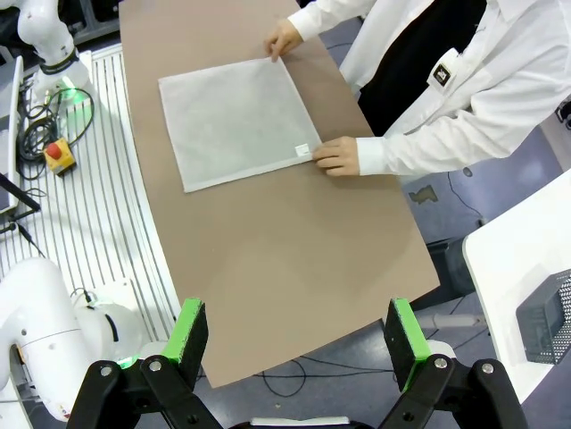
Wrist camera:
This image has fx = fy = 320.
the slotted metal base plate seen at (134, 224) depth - 78.2 cm
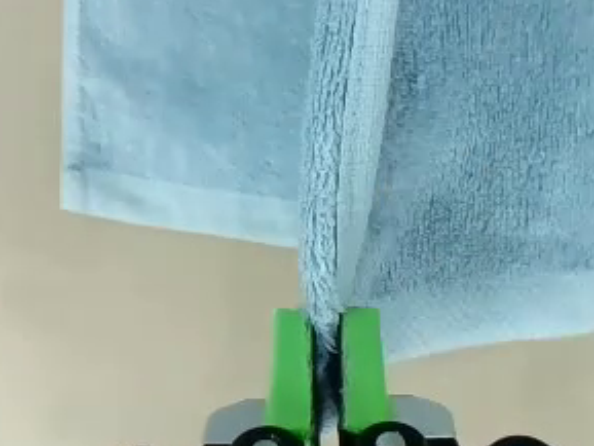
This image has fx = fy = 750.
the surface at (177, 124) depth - 25.0 cm
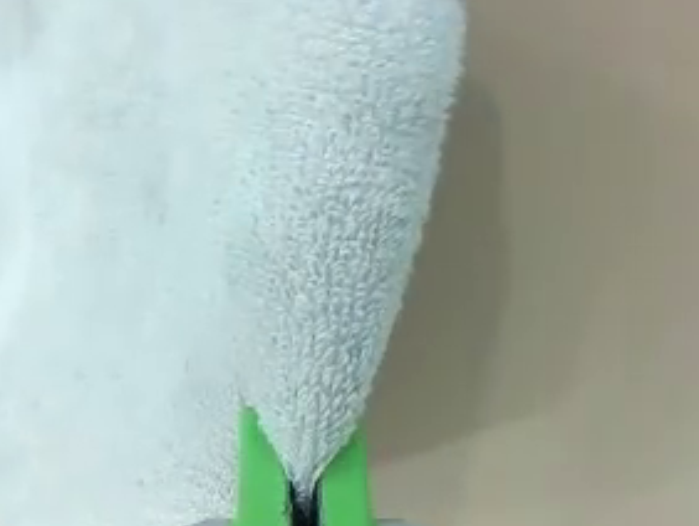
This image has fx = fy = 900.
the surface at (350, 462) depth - 13.3 cm
